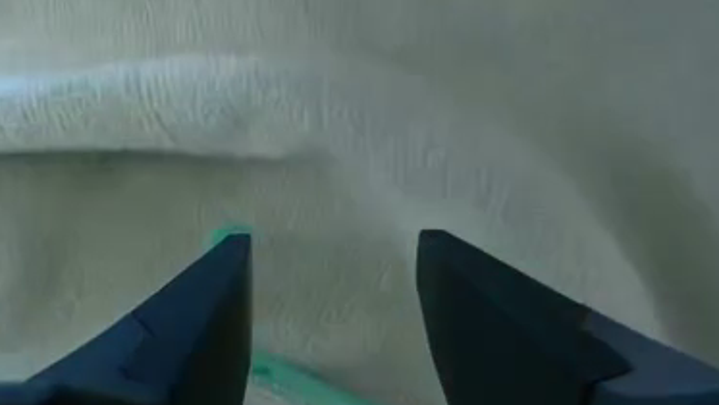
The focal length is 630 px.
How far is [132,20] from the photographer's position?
0.595 feet

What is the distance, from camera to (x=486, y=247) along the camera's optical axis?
0.148 m

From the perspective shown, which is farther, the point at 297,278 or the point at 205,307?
the point at 297,278

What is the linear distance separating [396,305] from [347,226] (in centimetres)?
2.2

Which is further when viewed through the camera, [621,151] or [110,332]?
[621,151]

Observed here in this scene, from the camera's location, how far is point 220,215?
0.161m

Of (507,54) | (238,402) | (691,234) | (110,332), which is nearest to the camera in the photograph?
(110,332)

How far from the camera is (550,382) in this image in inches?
2.71

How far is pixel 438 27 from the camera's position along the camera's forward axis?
17.1 centimetres

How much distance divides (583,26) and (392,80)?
5.0cm

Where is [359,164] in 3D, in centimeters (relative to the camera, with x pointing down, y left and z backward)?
(-0.9, 0.0, -15.6)

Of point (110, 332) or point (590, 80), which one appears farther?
point (590, 80)

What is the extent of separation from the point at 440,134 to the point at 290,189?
0.040m

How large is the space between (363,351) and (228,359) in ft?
0.218

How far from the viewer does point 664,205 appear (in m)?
0.149

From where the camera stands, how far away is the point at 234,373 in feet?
0.287

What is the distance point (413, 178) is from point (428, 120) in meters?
0.016

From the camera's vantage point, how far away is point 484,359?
84 mm

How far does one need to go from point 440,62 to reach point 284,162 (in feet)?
0.164

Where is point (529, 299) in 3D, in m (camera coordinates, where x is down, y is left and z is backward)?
(0.012, -0.021, -0.082)

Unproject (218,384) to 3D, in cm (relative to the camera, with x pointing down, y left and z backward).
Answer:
(2.2, 1.8, -7.7)

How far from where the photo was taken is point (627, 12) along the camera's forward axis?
0.542 feet

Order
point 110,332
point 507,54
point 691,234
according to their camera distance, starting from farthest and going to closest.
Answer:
point 507,54
point 691,234
point 110,332
